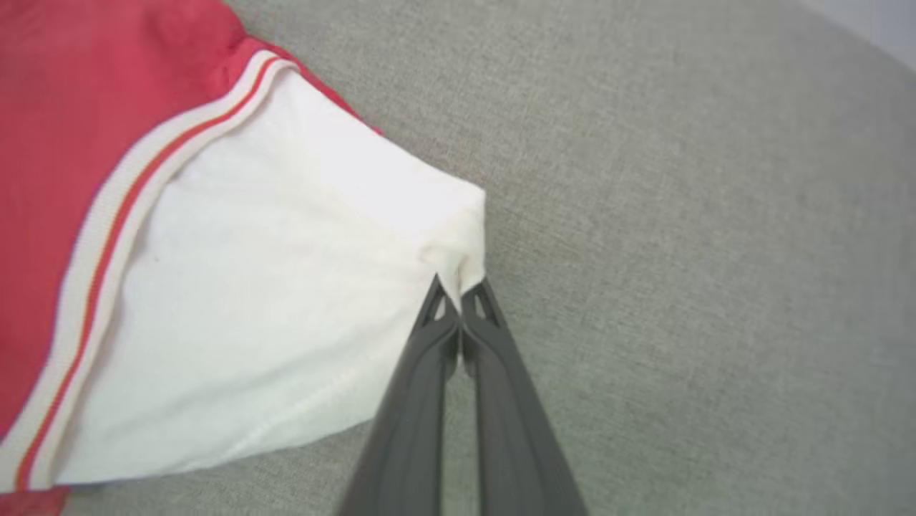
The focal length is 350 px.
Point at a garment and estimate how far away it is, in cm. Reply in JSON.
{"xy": [189, 165], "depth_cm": 13.3}
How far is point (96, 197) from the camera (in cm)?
12.8
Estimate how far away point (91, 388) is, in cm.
12.2
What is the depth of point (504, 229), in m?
0.144
